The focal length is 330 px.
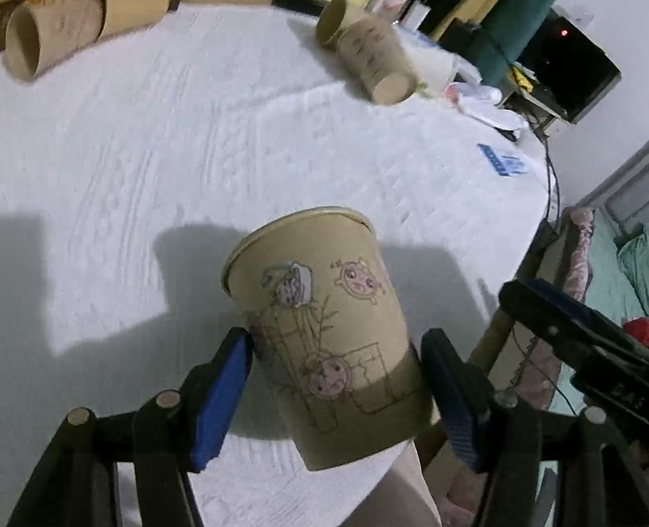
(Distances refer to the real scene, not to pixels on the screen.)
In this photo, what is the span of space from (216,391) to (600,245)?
181.3 centimetres

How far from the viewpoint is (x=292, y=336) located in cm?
10.7

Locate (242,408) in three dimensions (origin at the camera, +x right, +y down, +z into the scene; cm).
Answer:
(-3.9, 7.0, 14.5)

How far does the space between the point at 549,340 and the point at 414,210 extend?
15.6cm

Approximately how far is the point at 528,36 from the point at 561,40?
34.60 inches

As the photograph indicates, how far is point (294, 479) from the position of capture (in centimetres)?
13.6

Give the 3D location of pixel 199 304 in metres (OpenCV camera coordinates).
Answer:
(-0.064, 0.021, 0.161)

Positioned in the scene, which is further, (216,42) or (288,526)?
(216,42)

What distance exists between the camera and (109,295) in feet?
0.464

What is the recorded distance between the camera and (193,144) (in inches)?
8.12

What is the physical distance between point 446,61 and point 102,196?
40.0 cm

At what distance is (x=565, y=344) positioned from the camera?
12.8 cm

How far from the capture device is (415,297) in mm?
220

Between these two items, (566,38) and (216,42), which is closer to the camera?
(216,42)

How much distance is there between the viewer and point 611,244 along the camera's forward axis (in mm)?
1325

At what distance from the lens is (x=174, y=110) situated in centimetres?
21.5

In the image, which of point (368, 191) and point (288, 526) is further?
point (368, 191)

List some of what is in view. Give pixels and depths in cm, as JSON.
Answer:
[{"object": "white tablecloth", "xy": [178, 152], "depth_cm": 19.9}, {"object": "brown paper cup", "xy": [328, 333], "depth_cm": 10.4}]
